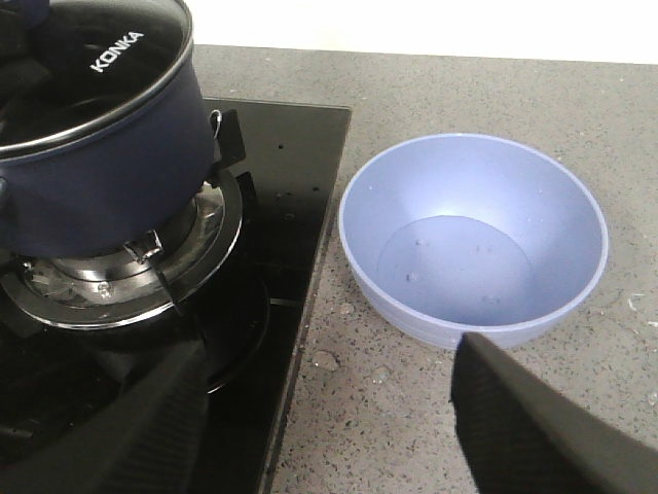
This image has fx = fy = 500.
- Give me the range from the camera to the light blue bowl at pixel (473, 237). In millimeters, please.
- Approximately 363 millimeters.
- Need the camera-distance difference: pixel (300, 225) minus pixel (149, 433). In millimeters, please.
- Approximately 303 millimeters.
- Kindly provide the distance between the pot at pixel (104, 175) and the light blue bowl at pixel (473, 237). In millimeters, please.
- Approximately 243 millimeters.
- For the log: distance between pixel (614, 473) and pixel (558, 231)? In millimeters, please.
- Approximately 276 millimeters.
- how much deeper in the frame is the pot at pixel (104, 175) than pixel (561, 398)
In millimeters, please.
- Approximately 174 millimeters.
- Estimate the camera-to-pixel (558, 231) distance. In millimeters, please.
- Approximately 315 millimeters.
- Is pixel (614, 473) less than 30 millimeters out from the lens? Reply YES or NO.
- NO.
